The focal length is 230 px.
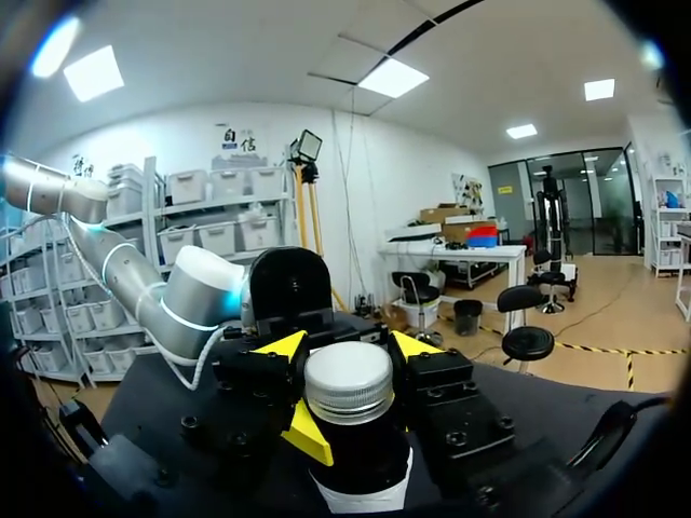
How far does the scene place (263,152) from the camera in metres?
2.067

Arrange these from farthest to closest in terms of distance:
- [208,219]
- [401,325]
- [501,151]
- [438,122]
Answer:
[501,151] → [438,122] → [401,325] → [208,219]

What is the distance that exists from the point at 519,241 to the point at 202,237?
569.9cm

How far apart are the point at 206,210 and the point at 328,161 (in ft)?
4.693

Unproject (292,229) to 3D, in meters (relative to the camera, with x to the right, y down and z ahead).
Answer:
(-0.476, -0.210, 1.796)

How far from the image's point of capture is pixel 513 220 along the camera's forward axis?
4338 millimetres

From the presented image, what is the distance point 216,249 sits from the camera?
1.400 metres

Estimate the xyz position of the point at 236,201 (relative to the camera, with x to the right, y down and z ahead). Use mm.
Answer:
(-849, -402, 1516)

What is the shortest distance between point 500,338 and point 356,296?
5.427 ft

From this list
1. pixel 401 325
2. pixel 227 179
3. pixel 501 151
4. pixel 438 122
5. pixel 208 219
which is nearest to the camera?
pixel 227 179

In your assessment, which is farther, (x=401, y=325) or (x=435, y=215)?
(x=435, y=215)

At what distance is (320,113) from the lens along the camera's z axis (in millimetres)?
2365

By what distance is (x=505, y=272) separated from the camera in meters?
3.151

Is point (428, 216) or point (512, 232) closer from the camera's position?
point (428, 216)

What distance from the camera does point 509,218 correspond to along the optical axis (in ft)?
14.490

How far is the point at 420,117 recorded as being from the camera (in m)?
2.813

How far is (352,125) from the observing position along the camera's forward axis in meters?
2.591

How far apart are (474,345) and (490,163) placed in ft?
15.954

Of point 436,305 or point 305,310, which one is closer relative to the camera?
point 305,310

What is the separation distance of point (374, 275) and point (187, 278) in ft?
8.546

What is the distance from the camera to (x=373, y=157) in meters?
2.751

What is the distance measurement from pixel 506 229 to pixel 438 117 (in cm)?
219.8

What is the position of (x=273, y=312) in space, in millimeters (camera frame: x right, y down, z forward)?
(-59, 44, 163)
